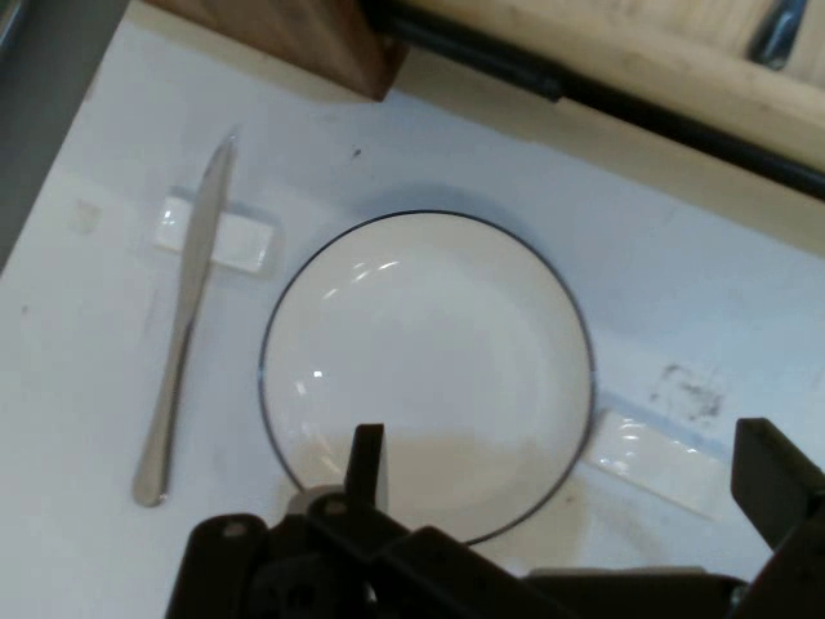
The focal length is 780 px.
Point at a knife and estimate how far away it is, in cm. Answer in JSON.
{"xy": [186, 321], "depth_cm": 47.5}
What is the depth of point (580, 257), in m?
0.443
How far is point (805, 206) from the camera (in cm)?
42.1
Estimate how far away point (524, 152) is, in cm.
45.8
